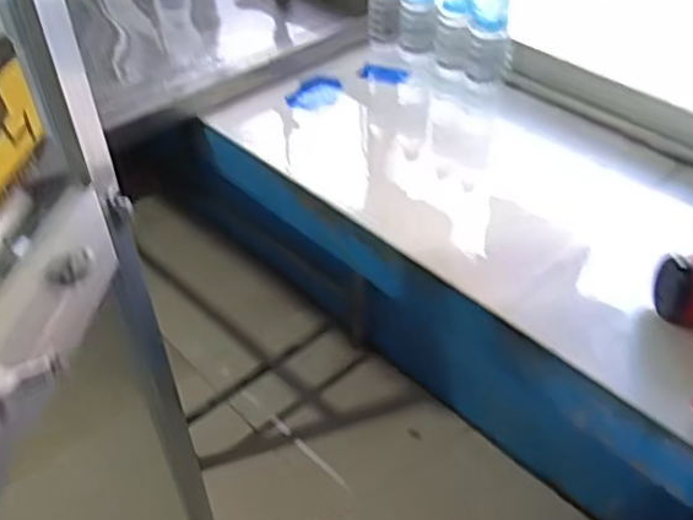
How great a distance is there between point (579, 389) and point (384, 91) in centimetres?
73.3

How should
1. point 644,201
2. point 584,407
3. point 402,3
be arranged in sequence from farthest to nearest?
point 402,3 > point 644,201 > point 584,407

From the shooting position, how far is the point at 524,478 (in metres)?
1.570

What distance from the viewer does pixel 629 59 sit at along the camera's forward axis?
97.8 centimetres

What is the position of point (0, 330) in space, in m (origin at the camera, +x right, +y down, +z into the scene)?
(-0.271, 0.057, 0.549)

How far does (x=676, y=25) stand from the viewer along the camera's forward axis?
35.90 inches

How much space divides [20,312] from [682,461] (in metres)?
0.609

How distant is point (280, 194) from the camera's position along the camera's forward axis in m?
0.996

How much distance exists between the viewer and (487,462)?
1.615 meters

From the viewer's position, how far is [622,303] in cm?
115.0

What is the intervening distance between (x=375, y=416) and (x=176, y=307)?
890mm

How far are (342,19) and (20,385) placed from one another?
3.313 ft

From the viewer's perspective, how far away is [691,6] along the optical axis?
2.910 ft

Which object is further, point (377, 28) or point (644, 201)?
point (377, 28)

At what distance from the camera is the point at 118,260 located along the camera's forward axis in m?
0.721

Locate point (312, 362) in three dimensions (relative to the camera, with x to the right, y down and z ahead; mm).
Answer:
(-85, 259, 1718)

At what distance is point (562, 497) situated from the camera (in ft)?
4.989

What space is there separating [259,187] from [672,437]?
0.649 metres

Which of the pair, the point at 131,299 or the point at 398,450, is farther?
the point at 398,450

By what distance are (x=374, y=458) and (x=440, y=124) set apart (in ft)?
2.896

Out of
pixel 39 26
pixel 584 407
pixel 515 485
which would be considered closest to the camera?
pixel 39 26

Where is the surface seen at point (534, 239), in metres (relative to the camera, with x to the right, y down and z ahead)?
(0.332, -0.034, 1.218)

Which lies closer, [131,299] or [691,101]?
[131,299]
